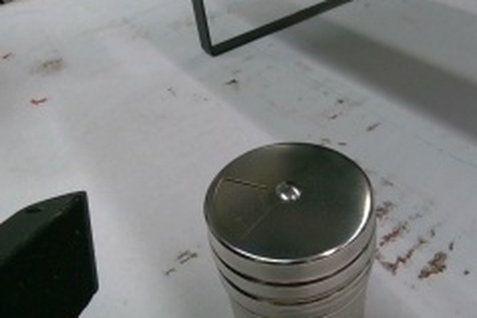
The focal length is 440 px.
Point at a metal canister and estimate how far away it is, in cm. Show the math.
Position in the image: (288, 206)
Edges: (223, 277), (369, 270)
Size in the image = √((369 - 223)² + (277 - 270)²) = 146 px
True size ≈ 3.4 cm
Depth = focal length × true size / size in the image = 440 × 3.4 / 146 = 10.2 cm
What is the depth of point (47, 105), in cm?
30.1
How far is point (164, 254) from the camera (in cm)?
19.5
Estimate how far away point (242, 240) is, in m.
0.095
